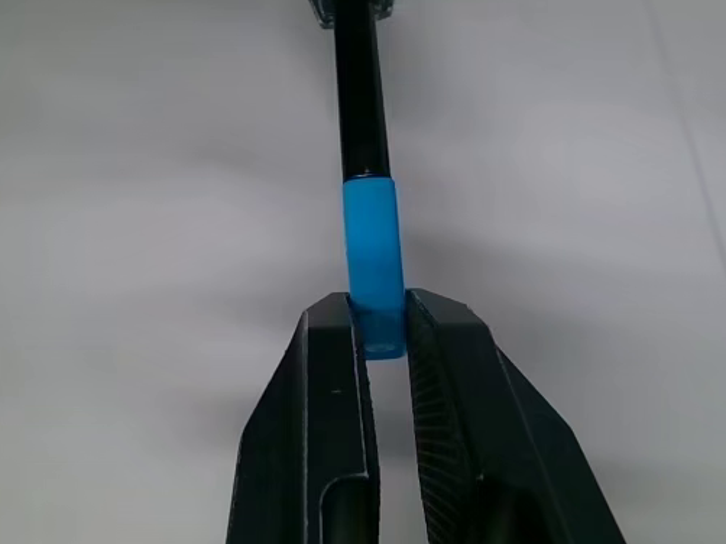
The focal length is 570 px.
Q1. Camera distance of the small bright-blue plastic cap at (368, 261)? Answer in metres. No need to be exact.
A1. Roughly 0.10 metres from the viewpoint.

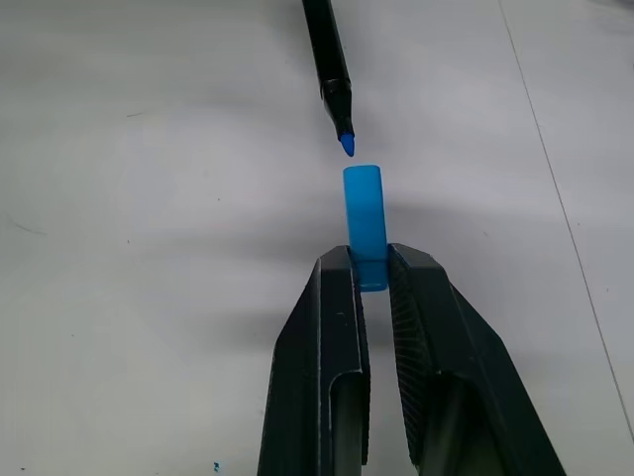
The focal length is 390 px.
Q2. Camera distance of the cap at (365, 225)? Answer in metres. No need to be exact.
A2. Roughly 0.10 metres from the viewpoint.

